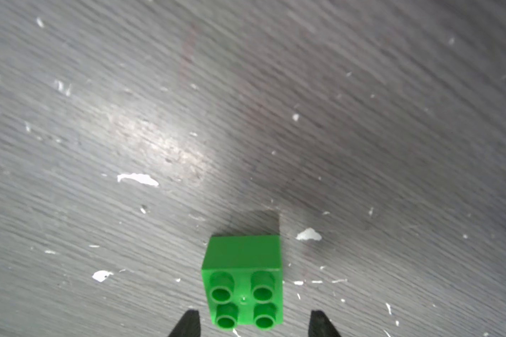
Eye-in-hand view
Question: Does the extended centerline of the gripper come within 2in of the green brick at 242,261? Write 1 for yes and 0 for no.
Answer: 1

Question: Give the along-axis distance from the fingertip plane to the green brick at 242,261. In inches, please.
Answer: around 0.4in

